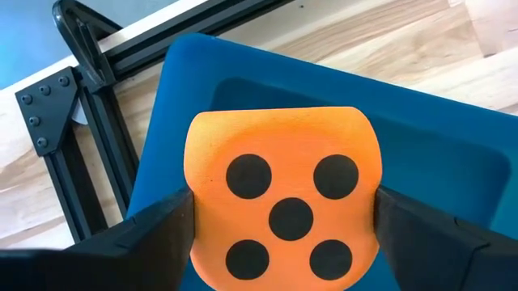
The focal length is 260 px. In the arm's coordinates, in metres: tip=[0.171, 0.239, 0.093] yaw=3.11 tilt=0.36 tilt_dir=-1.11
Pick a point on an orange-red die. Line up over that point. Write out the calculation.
Orange-red die: at (283, 211)
Going straight down, the gripper lands at: (285, 193)
Offset right in the image: about 0.000 m
Offset up in the image: about -0.004 m
Image right, in the arm's axes = (cos(yaw), sin(yaw)) = (cos(3.11), sin(3.11)) = (-1.000, 0.032)
Image up, in the arm's axes = (-sin(yaw), cos(yaw)) = (-0.032, -1.000)
Move = offset right * image right + offset up * image up = 0.000 * (-1.000, 0.032) + (-0.004) * (-0.032, -1.000) = (0.000, 0.004) m
New position = tip + move = (0.171, 0.239) + (0.000, 0.004) = (0.171, 0.243) m
Length of the move = sqrt(0.000^2 + 0.004^2) = 0.004 m
Lined up to begin with (within 0.02 m)? 0.004 < 0.02, so yes
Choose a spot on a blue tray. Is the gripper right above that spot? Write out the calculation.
Blue tray: at (421, 137)
Going straight down, the gripper lands at: (285, 193)
Offset right in the image: about 0.093 m
Offset up in the image: about 0.023 m
Image right, in the arm's axes = (cos(yaw), sin(yaw)) = (cos(3.11), sin(3.11)) = (-1.000, 0.032)
Image up, in the arm's axes = (-sin(yaw), cos(yaw)) = (-0.032, -1.000)
Move = offset right * image right + offset up * image up = 0.093 * (-1.000, 0.032) + 0.023 * (-0.032, -1.000) = (-0.094, -0.020) m
New position = tip + move = (0.171, 0.239) + (-0.094, -0.020) = (0.077, 0.219) m
Length of the move = sqrt((-0.094)^2 + (-0.020)^2) = 0.096 m
Lined up (within 0.02 m)? 0.096 >= 0.02, so no
